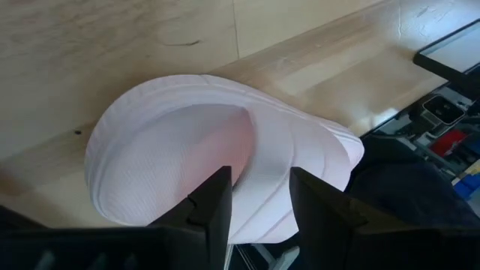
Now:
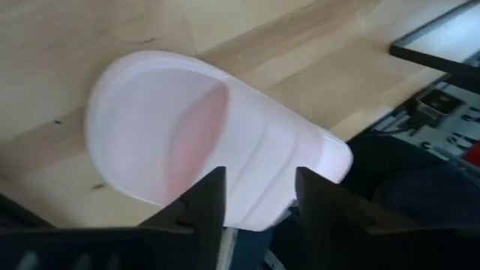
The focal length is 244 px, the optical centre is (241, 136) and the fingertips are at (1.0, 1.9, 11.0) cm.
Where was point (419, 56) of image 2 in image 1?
[434, 65]
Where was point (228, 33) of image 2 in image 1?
[275, 36]
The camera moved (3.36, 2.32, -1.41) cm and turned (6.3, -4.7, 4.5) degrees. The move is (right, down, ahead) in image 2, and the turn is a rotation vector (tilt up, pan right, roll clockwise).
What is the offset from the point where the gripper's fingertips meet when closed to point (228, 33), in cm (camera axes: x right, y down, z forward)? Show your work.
Match in image 1: (275, 36)
Lens distortion: small
Without the rotation = (275, 36) rotated by (-6.3, 4.7, -4.5) degrees = (287, 62)
Disparity in x = 287 - 228 = 59 px
Pixels from centre = 287 - 241 = 46 px
Depth = (focal length * move right - pixels from centre * move ahead) / disparity = (244 * 3.36 - 46 * (-1.41)) / 59 = (819.84 - (-64.86)) / 59 = 884.7 / 59 = 15.0 cm
Right of the camera = (x - centre x) * depth / focal length = (228 - 241) * 15.0 / 244 = -0.8 cm
Down from the camera = (y - centre y) * depth / focal length = (33 - 136) * 15.0 / 244 = -6.3 cm
From the fingertips = (right, down, depth) - fingertips = (-0.8, -6.3, 15.0) - (1.0, 1.9, 11.0) = (-1.8, -8.2, 4.0) cm
Is that point where the fingertips would close? no
